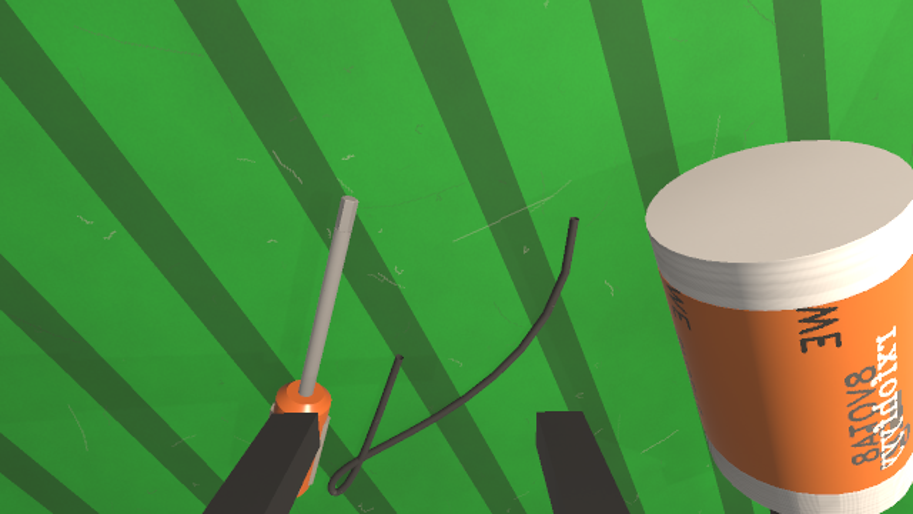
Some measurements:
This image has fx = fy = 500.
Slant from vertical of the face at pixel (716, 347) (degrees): 27 deg
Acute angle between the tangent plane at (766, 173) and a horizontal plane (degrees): 90 deg
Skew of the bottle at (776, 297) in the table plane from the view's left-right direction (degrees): 66 deg
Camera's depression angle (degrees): 64 deg
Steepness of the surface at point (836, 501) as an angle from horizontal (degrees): 20 deg
